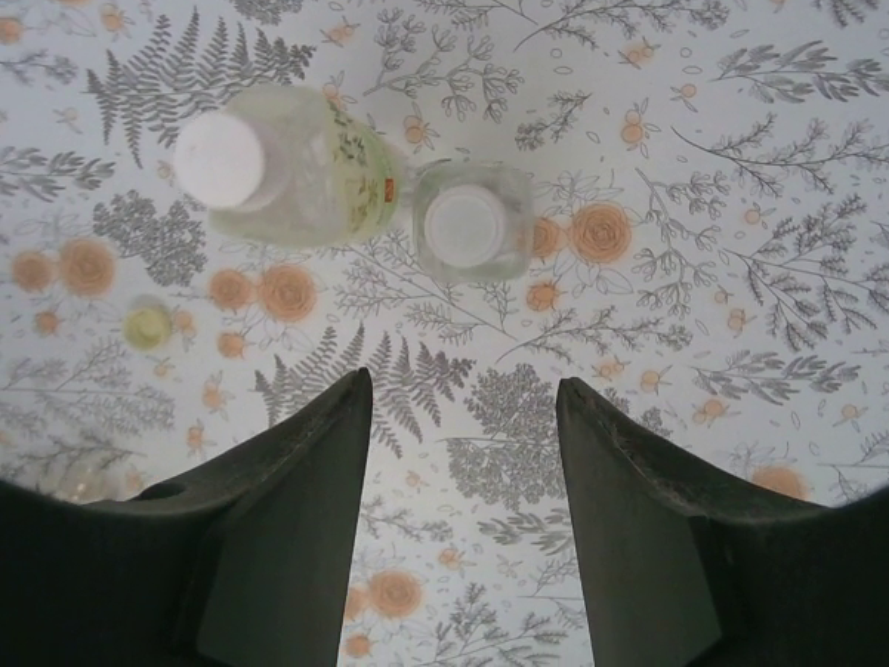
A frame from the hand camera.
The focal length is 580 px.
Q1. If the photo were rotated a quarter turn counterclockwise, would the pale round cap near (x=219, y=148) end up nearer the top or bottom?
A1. bottom

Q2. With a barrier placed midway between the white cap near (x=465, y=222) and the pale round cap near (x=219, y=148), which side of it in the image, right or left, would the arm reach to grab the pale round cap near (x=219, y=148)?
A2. left

